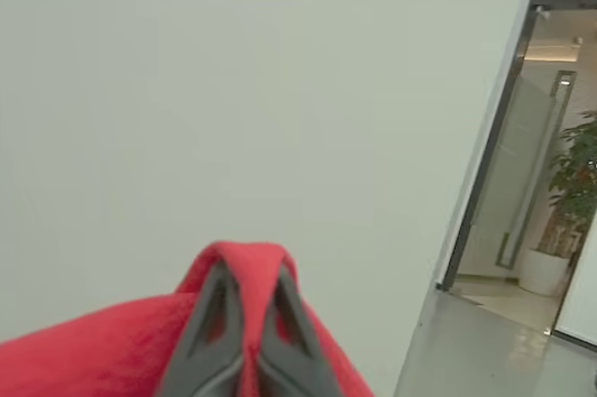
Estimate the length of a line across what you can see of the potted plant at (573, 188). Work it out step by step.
Real size ≈ 130.2 cm
Endpoints: (541, 294), (596, 113)
Size in pixels = √((596 − 541)² + (294 − 113)²) = 189 px
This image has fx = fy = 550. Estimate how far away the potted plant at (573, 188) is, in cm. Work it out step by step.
Distance from the camera = focal length × real size ÷ size in pixels = 550 × 130.2 ÷ 189 = 378.9 cm
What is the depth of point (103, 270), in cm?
68.8
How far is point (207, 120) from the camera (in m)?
0.708
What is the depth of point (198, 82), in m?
0.684
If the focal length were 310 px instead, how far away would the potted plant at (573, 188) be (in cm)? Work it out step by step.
Distance from the camera = focal length × real size ÷ size in pixels = 310 × 130.2 ÷ 189 = 213.6 cm
